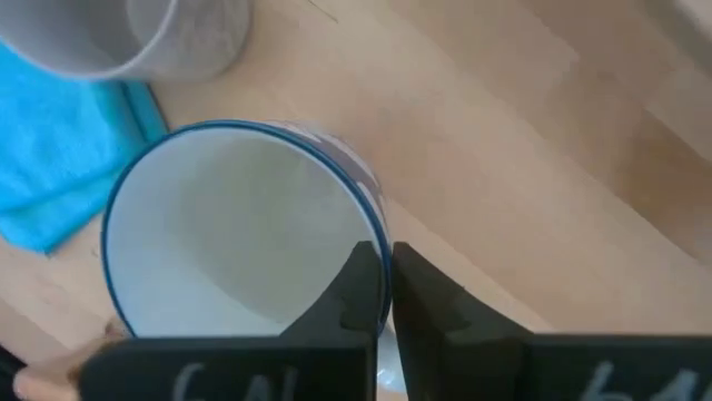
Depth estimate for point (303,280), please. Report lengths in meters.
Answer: about 0.147 m
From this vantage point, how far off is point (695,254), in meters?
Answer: about 0.227 m
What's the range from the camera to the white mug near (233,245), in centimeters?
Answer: about 13.9 cm
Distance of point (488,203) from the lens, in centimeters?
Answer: about 23.9 cm
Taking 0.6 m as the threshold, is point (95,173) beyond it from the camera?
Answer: nope
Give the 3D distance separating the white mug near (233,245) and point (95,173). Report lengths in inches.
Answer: about 7.4 in
